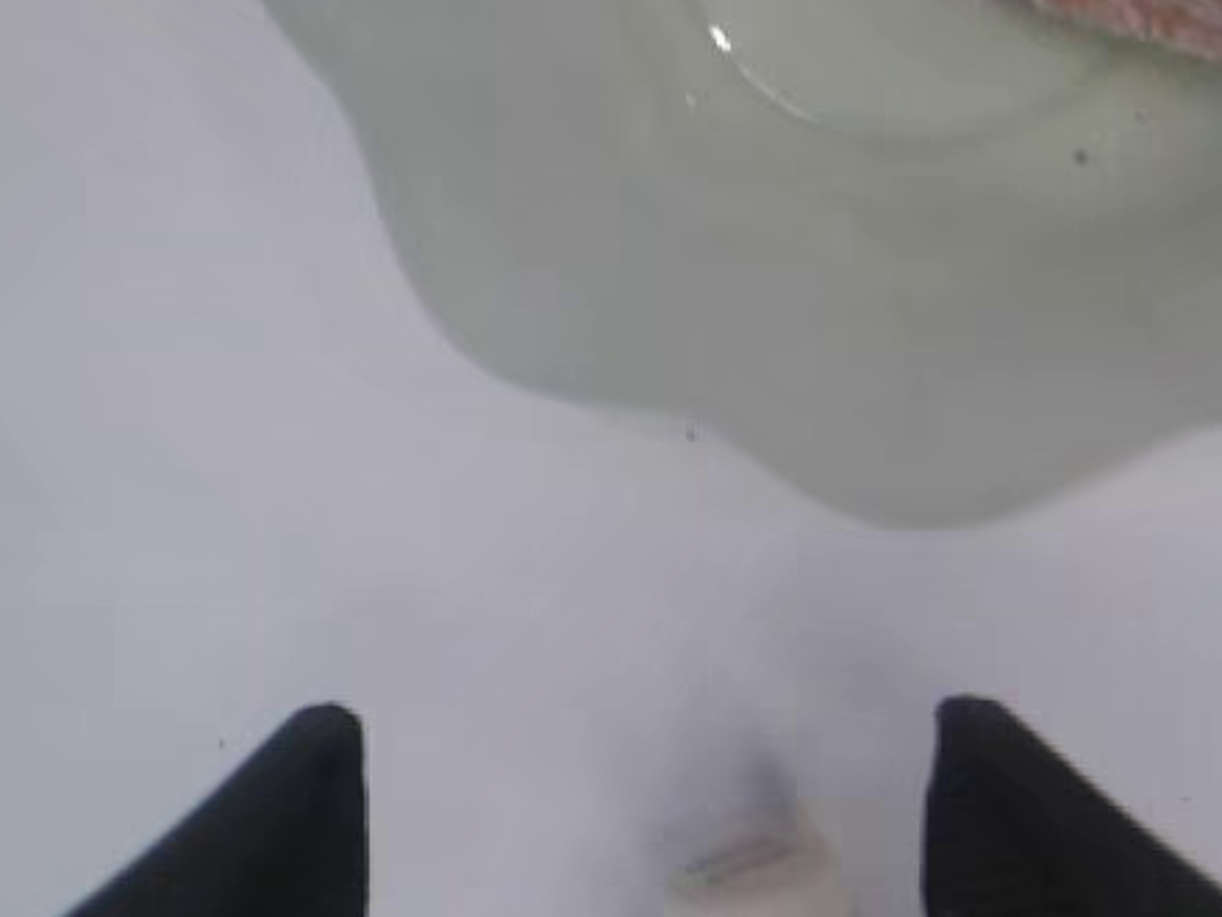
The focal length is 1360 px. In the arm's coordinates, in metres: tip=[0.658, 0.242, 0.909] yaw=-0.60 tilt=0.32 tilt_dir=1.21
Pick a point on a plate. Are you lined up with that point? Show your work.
Plate: at (726, 159)
Going straight down, the gripper lands at: (693, 562)
Error right in the image ~ 0.005 m
Error up in the image ~ 0.076 m
Image right, in the arm's axes = (cos(yaw), sin(yaw)) = (cos(-0.60), sin(-0.60)) = (0.825, -0.565)
Image up, in the arm's axes = (-sin(yaw), cos(yaw)) = (0.565, 0.825)
Move = error right * image right + error up * image up = 0.005 * (0.825, -0.565) + 0.076 * (0.565, 0.825) = (0.047, 0.060) m
Goal = tip + move = (0.658, 0.242) + (0.047, 0.060) = (0.705, 0.302) m
Distance to move = sqrt(0.047**2 + 0.060**2) = 0.076 m
Lined up (within 0.02 m)? 0.076 >= 0.02, so no
